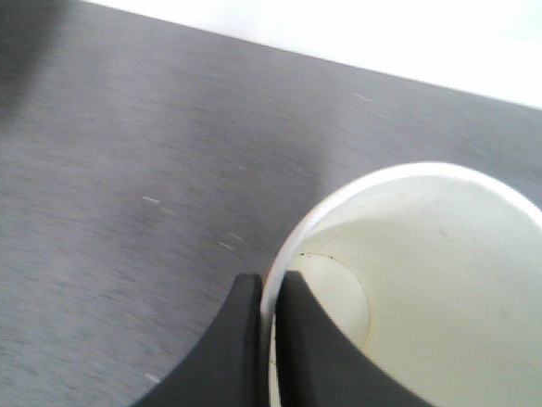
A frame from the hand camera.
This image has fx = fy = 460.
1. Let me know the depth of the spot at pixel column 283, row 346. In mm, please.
96 mm
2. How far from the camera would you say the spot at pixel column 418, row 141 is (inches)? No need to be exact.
17 in
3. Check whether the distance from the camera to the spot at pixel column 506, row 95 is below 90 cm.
yes
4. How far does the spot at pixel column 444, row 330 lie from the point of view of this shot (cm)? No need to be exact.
16 cm
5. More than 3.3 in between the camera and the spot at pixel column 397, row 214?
yes
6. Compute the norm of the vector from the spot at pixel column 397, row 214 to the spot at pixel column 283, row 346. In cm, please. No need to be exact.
7 cm
